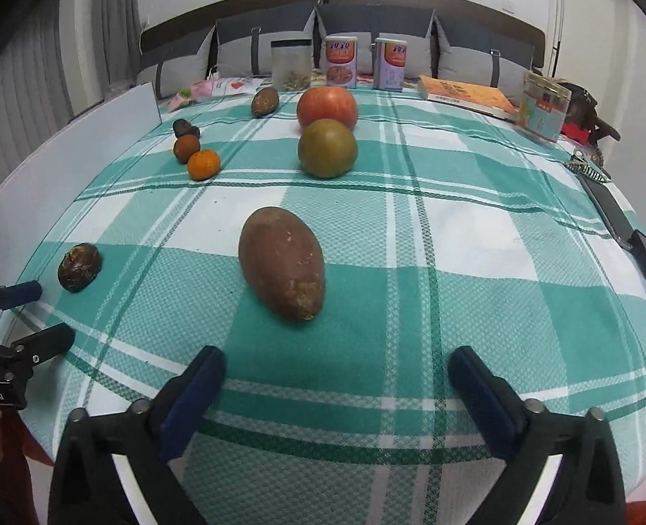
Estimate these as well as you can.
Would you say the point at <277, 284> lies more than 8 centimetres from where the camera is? yes
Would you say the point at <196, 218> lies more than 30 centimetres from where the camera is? no
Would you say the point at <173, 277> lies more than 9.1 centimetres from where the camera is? yes
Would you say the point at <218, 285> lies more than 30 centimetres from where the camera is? no
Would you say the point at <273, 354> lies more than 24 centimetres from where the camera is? no
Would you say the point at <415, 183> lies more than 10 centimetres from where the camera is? yes
